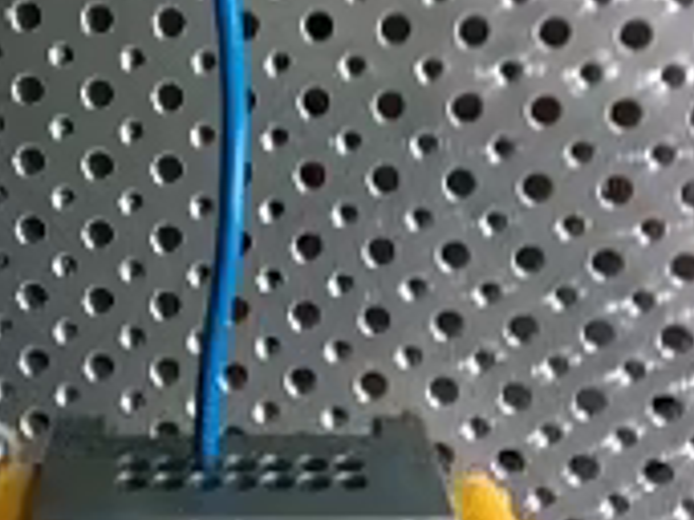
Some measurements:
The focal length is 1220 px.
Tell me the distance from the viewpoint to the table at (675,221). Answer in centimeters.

Measured from the camera, the table at (675,221) is 33.4 cm away.

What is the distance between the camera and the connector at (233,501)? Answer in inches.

The camera is separated from the connector at (233,501) by 5.0 in.

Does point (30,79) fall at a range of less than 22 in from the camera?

yes

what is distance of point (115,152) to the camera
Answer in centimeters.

Measured from the camera, point (115,152) is 33.8 cm away.

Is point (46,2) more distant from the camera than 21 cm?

yes

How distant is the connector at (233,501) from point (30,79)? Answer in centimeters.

The connector at (233,501) lies at a distance from point (30,79) of about 23.4 cm.

